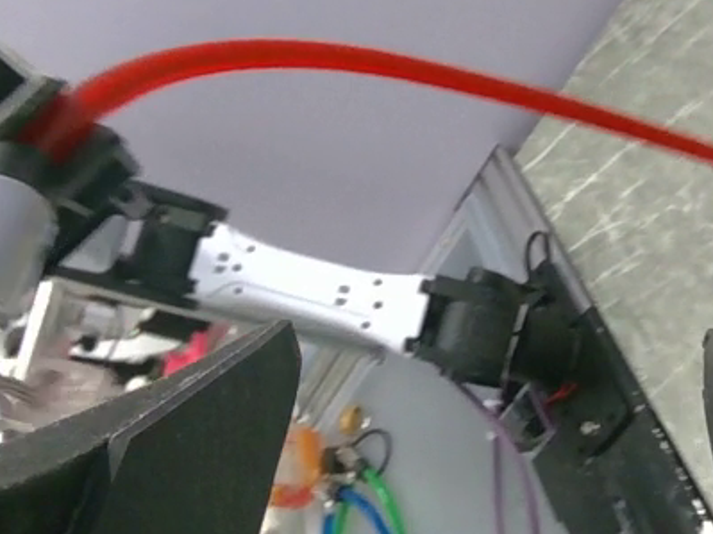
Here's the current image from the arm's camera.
Depth check: which is nearer the camera, the point at (290, 281) or the point at (267, 131)?
Options: the point at (290, 281) | the point at (267, 131)

the point at (290, 281)

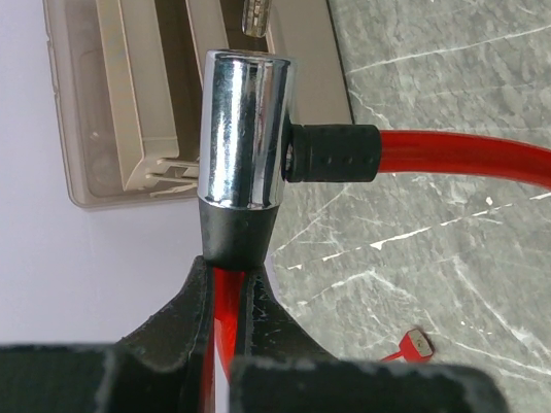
Depth check: which is nearer the camera, the point at (268, 24) or the point at (27, 204)?
Options: the point at (268, 24) | the point at (27, 204)

the point at (268, 24)

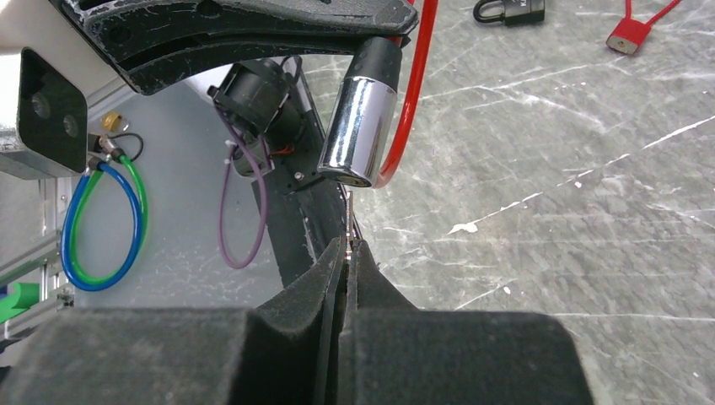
Depth check: which is nearer the camera, the point at (592, 119) or the point at (528, 350)?
Options: the point at (528, 350) | the point at (592, 119)

the point at (528, 350)

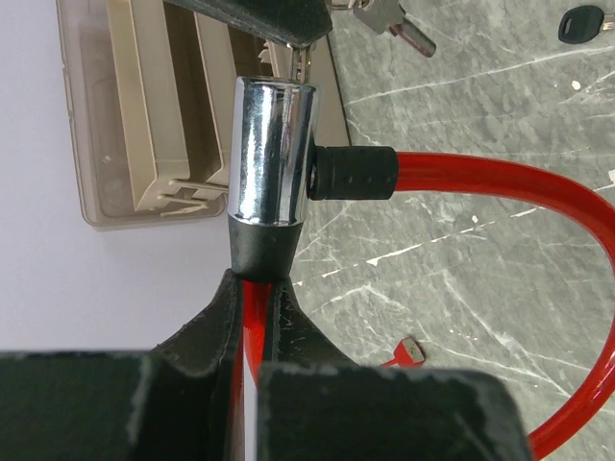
Depth check: which is nearer the camera, the point at (465, 40) or the point at (216, 84)?
Options: the point at (465, 40) | the point at (216, 84)

the point at (465, 40)

